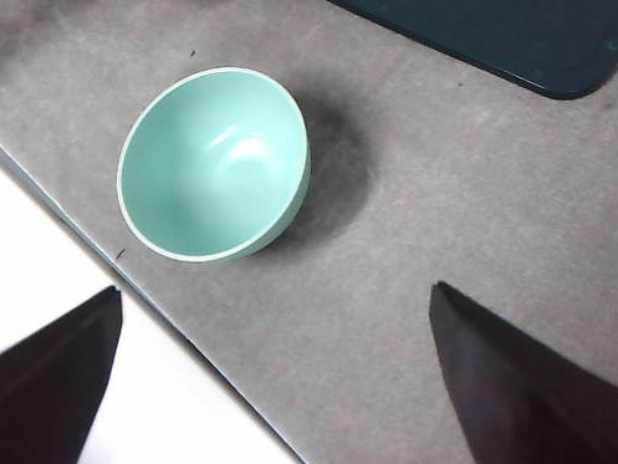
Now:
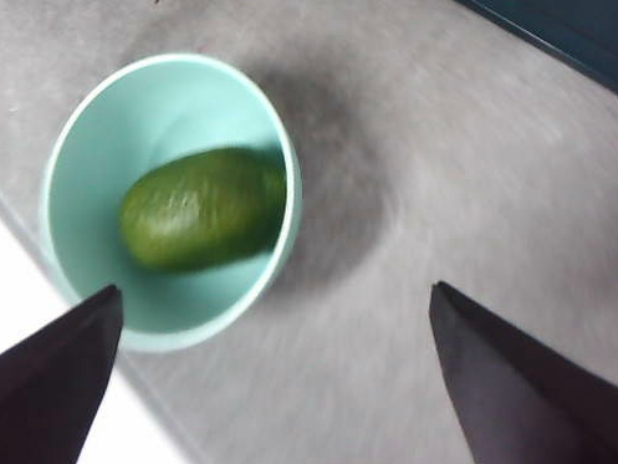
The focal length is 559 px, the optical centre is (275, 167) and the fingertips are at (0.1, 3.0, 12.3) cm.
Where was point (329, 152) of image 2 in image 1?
[326, 144]
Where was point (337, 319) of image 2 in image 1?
[339, 258]
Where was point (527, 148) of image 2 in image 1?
[465, 126]
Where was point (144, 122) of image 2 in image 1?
[187, 132]
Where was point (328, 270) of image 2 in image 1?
[330, 225]
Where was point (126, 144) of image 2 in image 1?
[174, 152]
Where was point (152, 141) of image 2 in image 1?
[193, 147]
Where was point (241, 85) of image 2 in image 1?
[268, 85]
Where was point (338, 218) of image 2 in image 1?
[336, 188]
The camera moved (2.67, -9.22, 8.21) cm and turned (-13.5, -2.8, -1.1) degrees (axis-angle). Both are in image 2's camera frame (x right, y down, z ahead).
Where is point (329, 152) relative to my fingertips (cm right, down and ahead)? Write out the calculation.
Same point in image 1: (326, 144)
Lens distortion: small
With the camera's turn undone = (326, 144) rotated by (13.5, 2.8, 1.1) degrees = (358, 9)
Parallax in y = 9 - 152 = -143 px
Pixels from centre = 9 - 167 = -158 px
Depth = (focal length * move down - pixels from centre * move ahead) / parallax = (559 * (-9.22) - (-158) * 8.21) / (-143) = (-5153.98 - (-1297.18)) / (-143) = -3856.8 / (-143) = 27.0 cm
Right of the camera = (x - centre x) * depth / focal length = (329 - 275) * 27.0 / 559 = 2.6 cm
Down from the camera = (y - centre y) * depth / focal length = (152 - 167) * 27.0 / 559 = -0.7 cm
From the fingertips = (right, down, depth) - fingertips = (2.6, -0.7, 27.0) - (0.1, 3.0, 12.3) = (2.5, -3.7, 14.7) cm
Between the fingers? no
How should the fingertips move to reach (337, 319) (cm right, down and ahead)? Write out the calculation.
Same point in image 1: (339, 258)
Lens distortion: small
With the camera's turn undone = (339, 258) rotated by (13.5, 2.8, 1.1) degrees = (366, 127)
Parallax in y = 127 - 319 = -192 px
Pixels from centre = 127 - 167 = -40 px
Depth = (focal length * move down - pixels from centre * move ahead) / parallax = (559 * (-9.22) - (-40) * 8.21) / (-192) = (-5153.98 - (-328.4)) / (-192) = -4825.58 / (-192) = 25.1 cm
Right of the camera = (x - centre x) * depth / focal length = (337 - 275) * 25.1 / 559 = 2.8 cm
Down from the camera = (y - centre y) * depth / focal length = (319 - 167) * 25.1 / 559 = 6.8 cm
From the fingertips = (right, down, depth) - fingertips = (2.8, 6.8, 25.1) - (0.1, 3.0, 12.3) = (2.7, 3.8, 12.8) cm
Between the fingers? no
